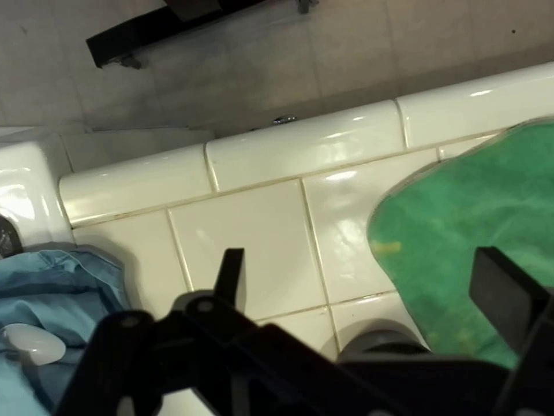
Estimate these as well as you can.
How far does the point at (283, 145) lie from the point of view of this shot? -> 0.340 meters.
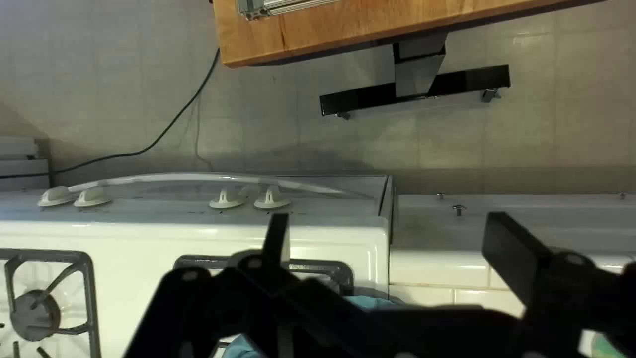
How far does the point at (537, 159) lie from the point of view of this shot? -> 1.312 meters.
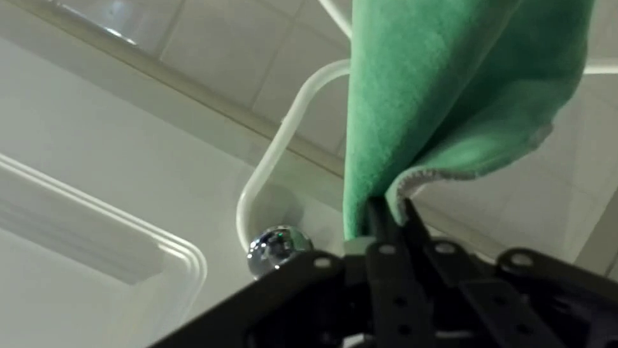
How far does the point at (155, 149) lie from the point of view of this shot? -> 0.446 meters.
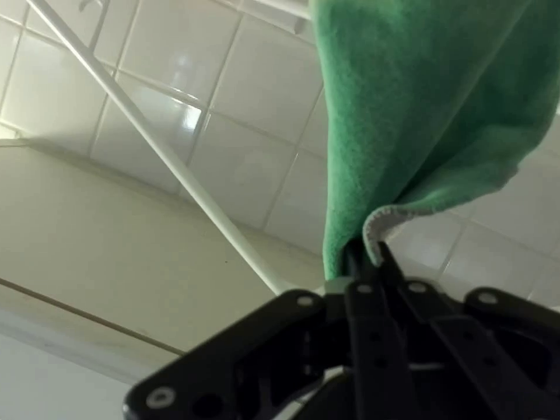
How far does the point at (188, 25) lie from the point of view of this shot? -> 0.469 meters.
